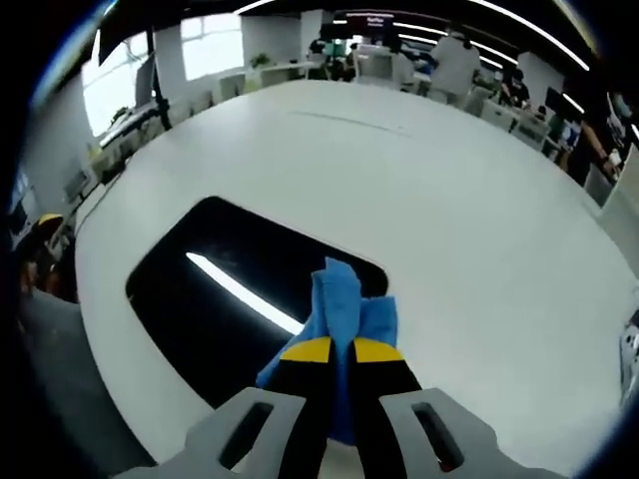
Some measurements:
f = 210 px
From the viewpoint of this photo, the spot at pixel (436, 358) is 121 mm away.
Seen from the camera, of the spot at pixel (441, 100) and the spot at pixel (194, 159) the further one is the spot at pixel (441, 100).
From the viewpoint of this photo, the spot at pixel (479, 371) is 110 mm away.
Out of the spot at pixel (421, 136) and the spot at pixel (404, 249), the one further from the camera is the spot at pixel (421, 136).
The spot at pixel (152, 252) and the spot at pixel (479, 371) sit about 325 mm from each other.
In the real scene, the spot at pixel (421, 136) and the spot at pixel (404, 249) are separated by 317 mm, point to point.
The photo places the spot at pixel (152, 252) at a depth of 167 mm.
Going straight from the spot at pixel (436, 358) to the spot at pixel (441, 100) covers 2334 mm.
